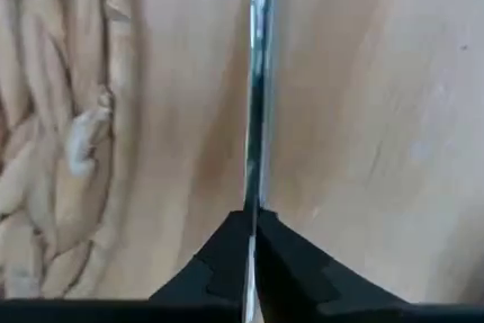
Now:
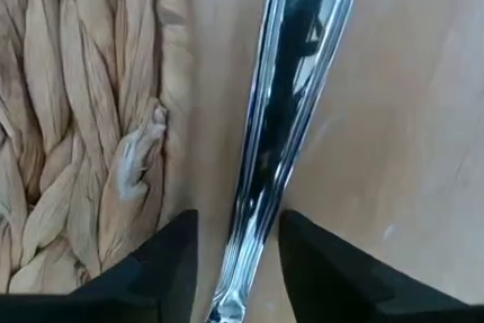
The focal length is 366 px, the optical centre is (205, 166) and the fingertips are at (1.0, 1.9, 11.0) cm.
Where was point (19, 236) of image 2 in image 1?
out of view
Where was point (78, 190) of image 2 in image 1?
[36, 164]
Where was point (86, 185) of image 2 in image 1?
[42, 159]
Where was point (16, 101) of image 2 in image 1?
out of view
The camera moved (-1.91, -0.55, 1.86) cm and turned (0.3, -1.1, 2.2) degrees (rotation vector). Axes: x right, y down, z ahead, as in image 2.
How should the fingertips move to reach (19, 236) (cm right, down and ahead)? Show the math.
In image 1: out of view, so can't triangulate
Depth: about 12.9 cm
Right of the camera = (x - centre x) * depth / focal length = (19 - 205) * 12.9 / 366 = -6.6 cm
Down from the camera = (y - centre y) * depth / focal length = (236 - 166) * 12.9 / 366 = 2.5 cm
From the fingertips = (right, down, depth) - fingertips = (-6.6, 2.5, 12.9) - (1.0, 1.9, 11.0) = (-7.6, 0.6, 1.9) cm
Would the fingertips close on that exact spot? no
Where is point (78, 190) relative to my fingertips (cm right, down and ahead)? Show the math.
In image 1: (36, 164)
Lens distortion: small
With the camera's turn undone = (36, 164) rotated by (-0.3, 1.1, -2.2) degrees = (45, 172)
Parallax in x = 45 - 78 = -33 px
Pixels from centre = 45 - 205 = -160 px
Depth = (focal length * move right - pixels from centre * move ahead) / parallax = (366 * (-1.91) - (-160) * 1.86) / (-33) = (-699.06 - (-297.6)) / (-33) = -401.46 / (-33) = 12.2 cm
Right of the camera = (x - centre x) * depth / focal length = (78 - 205) * 12.2 / 366 = -4.2 cm
Down from the camera = (y - centre y) * depth / focal length = (190 - 166) * 12.2 / 366 = 0.8 cm
From the fingertips = (right, down, depth) - fingertips = (-4.2, 0.8, 12.2) - (1.0, 1.9, 11.0) = (-5.2, -1.1, 1.2) cm
Would the fingertips close on that exact spot? no
